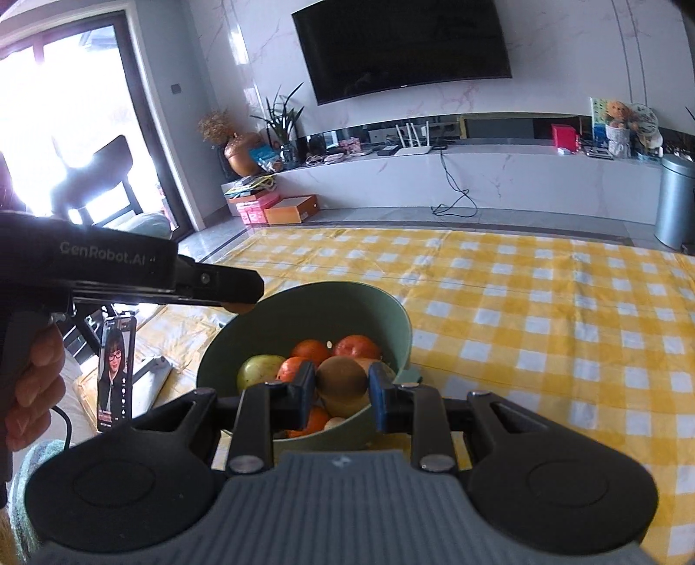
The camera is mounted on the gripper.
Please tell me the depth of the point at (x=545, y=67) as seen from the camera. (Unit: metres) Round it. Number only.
1.12

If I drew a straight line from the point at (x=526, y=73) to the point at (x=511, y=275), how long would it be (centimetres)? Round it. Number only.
155

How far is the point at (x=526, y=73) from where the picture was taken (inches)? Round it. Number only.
47

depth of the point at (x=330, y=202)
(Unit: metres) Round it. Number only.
2.06

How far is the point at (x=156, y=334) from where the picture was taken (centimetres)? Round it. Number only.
50

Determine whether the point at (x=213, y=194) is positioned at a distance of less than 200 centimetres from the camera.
no

